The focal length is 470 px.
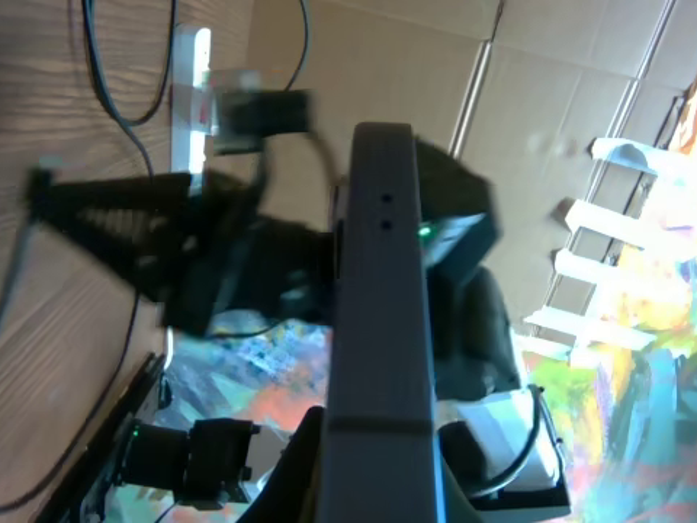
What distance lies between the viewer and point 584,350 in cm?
116.1

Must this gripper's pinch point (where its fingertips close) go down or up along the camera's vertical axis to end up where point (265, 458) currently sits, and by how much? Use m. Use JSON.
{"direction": "down", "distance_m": 0.170}

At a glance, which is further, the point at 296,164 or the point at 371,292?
the point at 296,164

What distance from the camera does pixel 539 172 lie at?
991mm

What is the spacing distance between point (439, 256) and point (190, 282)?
4.75 inches

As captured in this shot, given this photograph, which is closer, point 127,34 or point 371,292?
point 371,292

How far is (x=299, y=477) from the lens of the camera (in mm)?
67

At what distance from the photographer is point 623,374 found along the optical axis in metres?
1.191

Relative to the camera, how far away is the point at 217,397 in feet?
3.826

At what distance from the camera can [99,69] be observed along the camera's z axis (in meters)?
0.345

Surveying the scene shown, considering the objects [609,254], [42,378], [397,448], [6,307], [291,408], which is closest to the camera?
[397,448]

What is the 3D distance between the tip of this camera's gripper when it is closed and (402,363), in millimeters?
31

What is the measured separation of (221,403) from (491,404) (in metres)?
0.972

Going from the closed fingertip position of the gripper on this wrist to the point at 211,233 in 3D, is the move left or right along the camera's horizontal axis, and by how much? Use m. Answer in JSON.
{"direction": "left", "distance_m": 0.064}

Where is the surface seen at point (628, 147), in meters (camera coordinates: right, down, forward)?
(0.572, -0.233, 0.966)

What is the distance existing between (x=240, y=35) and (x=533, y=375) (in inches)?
39.78

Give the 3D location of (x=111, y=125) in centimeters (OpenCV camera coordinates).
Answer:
(-19.8, -11.3, 38.9)

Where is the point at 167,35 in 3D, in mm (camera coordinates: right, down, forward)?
(-182, -228, 471)

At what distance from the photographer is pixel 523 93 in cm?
93.4

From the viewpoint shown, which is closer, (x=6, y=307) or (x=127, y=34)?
(x=6, y=307)

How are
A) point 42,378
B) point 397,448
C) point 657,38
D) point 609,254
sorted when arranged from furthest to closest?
point 609,254 > point 657,38 > point 42,378 > point 397,448

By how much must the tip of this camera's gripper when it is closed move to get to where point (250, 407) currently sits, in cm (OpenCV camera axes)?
(-24.5, 33.4, 108.7)

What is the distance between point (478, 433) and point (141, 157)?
1.324 ft

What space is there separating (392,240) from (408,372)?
0.028 metres

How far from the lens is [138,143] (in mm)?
454

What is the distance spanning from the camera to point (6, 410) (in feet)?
1.045

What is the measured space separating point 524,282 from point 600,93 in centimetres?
42.0
